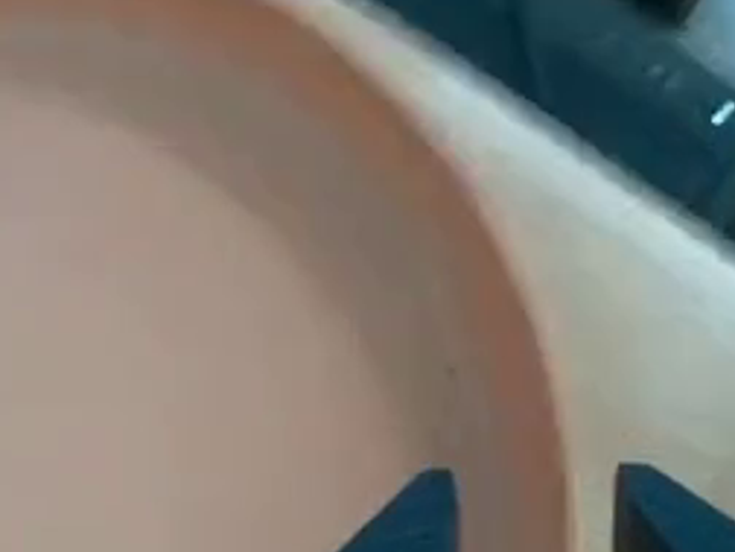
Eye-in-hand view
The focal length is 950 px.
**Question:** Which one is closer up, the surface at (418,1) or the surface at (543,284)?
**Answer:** the surface at (543,284)

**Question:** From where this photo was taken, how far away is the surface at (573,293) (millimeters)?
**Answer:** 300 mm

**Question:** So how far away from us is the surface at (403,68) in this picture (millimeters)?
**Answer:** 314 mm

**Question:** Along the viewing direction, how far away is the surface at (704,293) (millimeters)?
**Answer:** 295 mm

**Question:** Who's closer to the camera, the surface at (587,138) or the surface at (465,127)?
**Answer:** the surface at (465,127)

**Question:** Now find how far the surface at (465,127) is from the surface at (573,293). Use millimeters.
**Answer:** 64 mm

